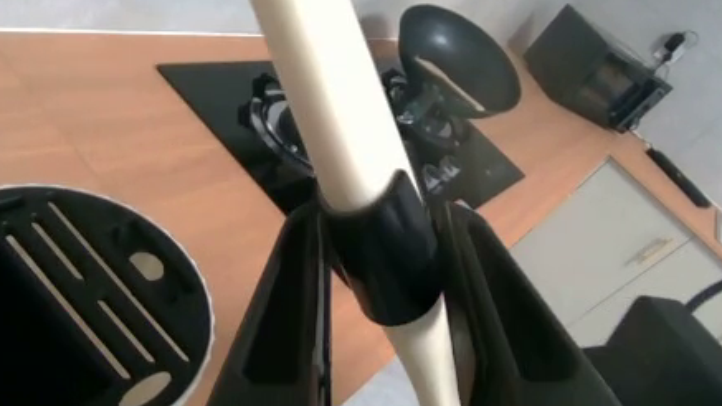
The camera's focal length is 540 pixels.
> How far is the black hob at (212, 89) away from the point at (613, 212)? No need to be exact.
Approximately 111 cm.
> how far away is the black hob at (212, 89) from the camera in this shot
No need to be exact.
I'd say 81 cm.
> How much distance separates the camera from the point at (703, 175)? No need to be exact.
Approximately 158 cm.
> What's the distance from my viewpoint to the point at (50, 202)? No need to be exact.
Depth: 27 cm.
> Between the point at (151, 187) and the point at (50, 202), how far is it? No need to be exact.
~35 cm
> I'd like the distance from the camera to the point at (417, 10). No need to be exact.
Close to 91 cm.
> Does the point at (151, 187) or the point at (655, 126) sit farther from the camera?
My answer is the point at (655, 126).
